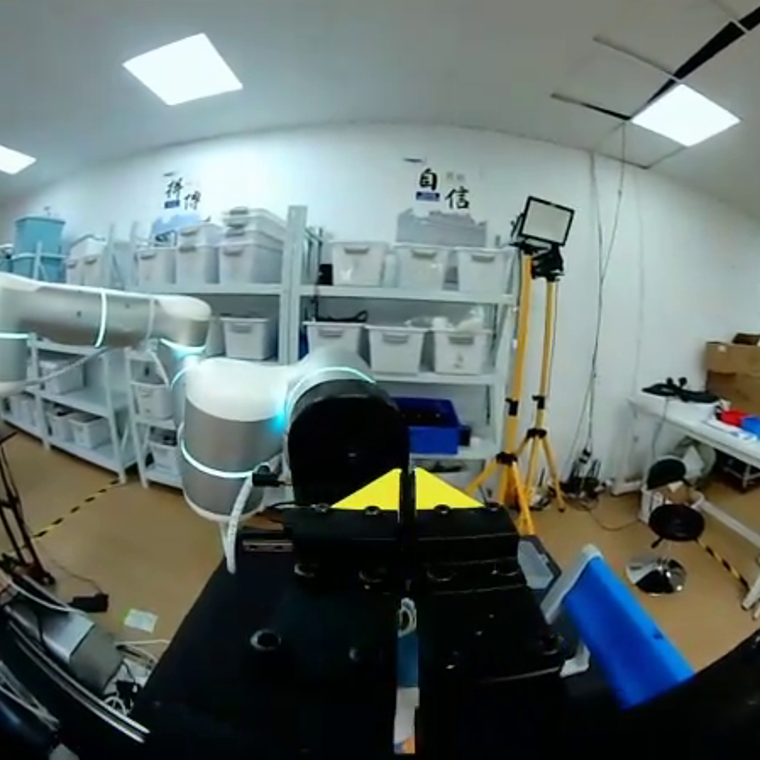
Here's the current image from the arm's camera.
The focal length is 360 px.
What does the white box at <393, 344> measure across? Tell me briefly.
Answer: About 0.8 ft across.
